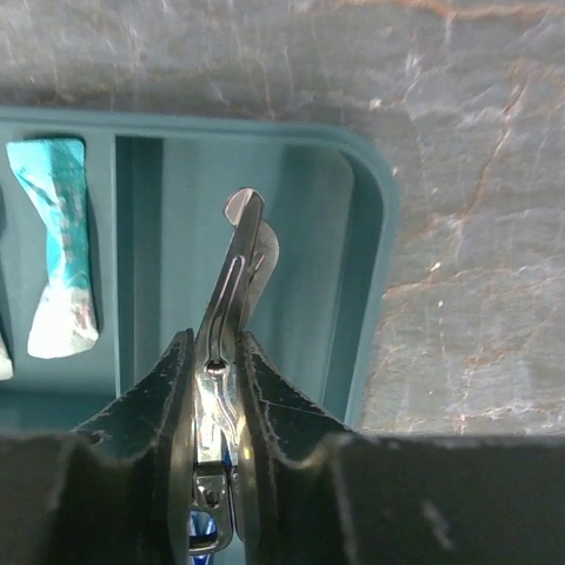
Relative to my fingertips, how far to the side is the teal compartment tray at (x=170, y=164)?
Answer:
Left 1.4 centimetres
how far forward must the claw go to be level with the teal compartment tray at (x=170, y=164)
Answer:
Roughly 4.9 centimetres
